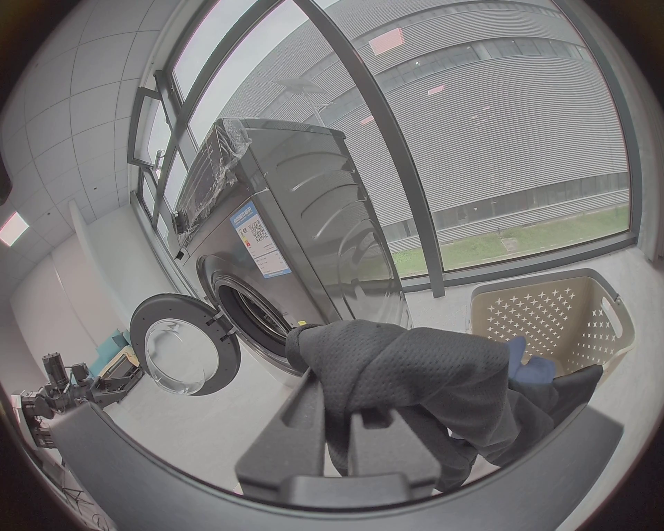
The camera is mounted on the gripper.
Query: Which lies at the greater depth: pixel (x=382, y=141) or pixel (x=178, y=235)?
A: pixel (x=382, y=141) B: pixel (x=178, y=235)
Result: A
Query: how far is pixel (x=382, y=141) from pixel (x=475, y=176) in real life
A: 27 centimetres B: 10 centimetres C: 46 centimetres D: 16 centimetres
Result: C
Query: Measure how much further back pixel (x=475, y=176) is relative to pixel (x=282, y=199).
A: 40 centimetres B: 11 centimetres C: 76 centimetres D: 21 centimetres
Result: A
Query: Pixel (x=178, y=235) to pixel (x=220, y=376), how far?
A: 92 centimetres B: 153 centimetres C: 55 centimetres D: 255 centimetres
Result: C
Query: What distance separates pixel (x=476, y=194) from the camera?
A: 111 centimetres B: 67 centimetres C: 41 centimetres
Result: B
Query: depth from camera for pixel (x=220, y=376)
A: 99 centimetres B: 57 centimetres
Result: B
